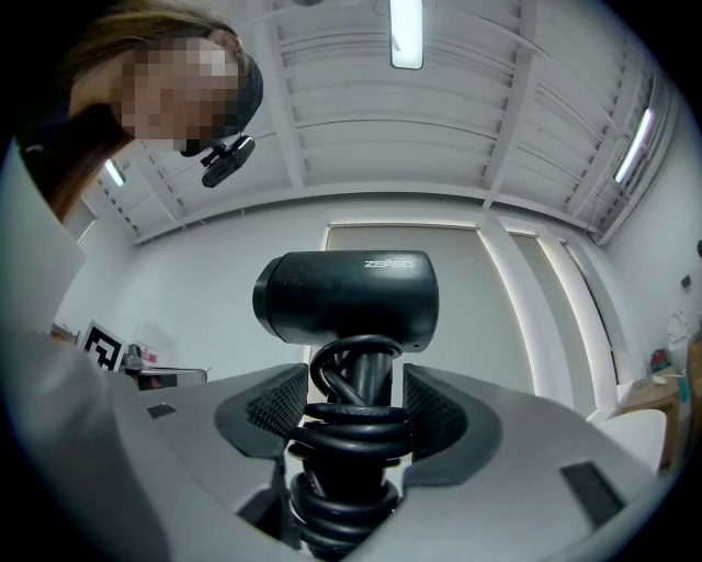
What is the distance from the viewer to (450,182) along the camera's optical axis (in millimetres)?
1487

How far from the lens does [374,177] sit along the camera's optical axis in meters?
1.540

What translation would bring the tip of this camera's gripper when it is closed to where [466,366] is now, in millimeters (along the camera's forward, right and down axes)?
(786, 749, 503)

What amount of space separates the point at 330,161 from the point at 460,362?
2.020 m

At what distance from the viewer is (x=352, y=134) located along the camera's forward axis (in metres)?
1.226

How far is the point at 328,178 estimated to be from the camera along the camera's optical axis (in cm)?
153.9

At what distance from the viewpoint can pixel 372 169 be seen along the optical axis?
1.507 m

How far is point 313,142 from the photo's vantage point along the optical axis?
49.64 inches

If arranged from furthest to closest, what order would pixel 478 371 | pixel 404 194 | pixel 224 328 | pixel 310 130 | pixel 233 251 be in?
pixel 404 194
pixel 233 251
pixel 310 130
pixel 224 328
pixel 478 371

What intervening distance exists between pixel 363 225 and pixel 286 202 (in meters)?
0.944

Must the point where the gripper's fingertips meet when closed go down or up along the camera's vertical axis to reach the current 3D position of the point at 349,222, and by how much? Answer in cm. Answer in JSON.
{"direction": "up", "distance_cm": 65.5}

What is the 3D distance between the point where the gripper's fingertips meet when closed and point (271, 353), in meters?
1.025

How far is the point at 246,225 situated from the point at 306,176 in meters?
0.849

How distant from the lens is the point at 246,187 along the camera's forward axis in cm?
151.3

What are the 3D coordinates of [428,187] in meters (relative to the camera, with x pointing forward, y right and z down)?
(1.444, 0.749, -0.939)

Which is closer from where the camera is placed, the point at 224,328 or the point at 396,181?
the point at 224,328

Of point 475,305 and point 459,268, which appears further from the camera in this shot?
point 459,268

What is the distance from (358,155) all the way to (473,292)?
1637mm

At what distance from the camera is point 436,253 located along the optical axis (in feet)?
4.739

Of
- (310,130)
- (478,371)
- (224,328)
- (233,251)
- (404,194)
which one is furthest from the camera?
(404,194)

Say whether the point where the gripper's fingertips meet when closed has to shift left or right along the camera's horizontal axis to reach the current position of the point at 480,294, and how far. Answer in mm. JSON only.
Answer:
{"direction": "right", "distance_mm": 1072}

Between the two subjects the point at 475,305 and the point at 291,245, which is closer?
the point at 475,305

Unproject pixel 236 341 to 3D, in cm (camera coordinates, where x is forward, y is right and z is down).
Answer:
(95.9, -79.8, 41.5)

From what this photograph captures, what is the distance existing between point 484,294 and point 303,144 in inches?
83.06

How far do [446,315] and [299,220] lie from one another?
5.119 ft

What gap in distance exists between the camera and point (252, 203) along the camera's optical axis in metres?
1.513

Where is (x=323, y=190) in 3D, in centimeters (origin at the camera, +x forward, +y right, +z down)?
(148.0, -29.4, -88.1)
